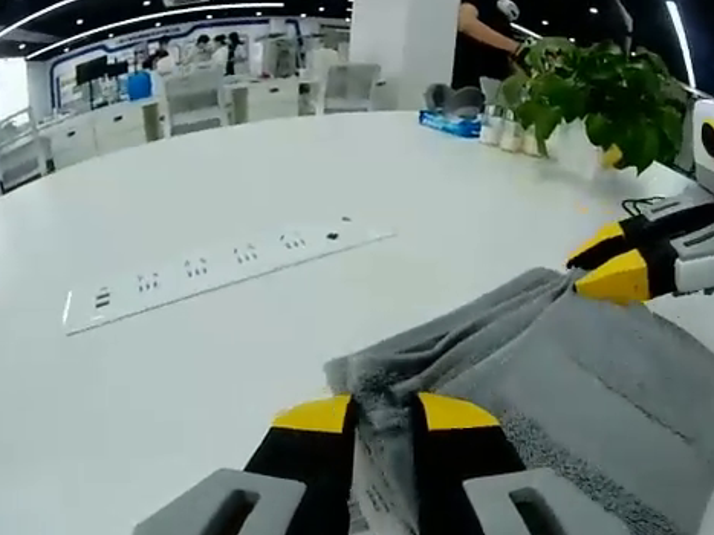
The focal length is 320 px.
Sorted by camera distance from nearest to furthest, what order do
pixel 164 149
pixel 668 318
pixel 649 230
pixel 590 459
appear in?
pixel 590 459 < pixel 649 230 < pixel 668 318 < pixel 164 149

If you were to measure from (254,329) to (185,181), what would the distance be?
0.307 metres

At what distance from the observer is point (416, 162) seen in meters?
0.471

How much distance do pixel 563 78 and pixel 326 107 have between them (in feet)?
7.036

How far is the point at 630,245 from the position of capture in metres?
0.158

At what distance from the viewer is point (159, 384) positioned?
0.482 ft

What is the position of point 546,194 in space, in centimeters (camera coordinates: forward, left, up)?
(40.2, -27.2, 10.4)

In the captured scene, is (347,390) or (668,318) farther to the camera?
(668,318)

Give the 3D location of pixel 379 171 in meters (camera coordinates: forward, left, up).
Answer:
(0.421, -0.029, 0.128)

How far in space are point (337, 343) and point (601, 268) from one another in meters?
0.167

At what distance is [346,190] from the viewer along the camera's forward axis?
1.199 feet

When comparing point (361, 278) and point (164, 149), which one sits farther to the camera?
point (164, 149)

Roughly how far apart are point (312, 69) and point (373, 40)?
31.07 inches

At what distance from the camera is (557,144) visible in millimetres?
536

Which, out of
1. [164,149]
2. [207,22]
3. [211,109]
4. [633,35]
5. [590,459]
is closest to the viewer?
[590,459]

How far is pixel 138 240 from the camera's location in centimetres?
26.4

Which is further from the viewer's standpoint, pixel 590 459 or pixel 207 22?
pixel 207 22

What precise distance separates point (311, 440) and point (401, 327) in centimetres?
11.9

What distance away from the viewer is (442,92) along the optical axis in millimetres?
714

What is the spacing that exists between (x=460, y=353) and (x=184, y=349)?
154 millimetres

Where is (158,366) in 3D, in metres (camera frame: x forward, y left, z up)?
(0.157, 0.117, -0.058)

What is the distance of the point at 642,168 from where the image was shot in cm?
35.5

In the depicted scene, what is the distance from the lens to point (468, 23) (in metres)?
1.026
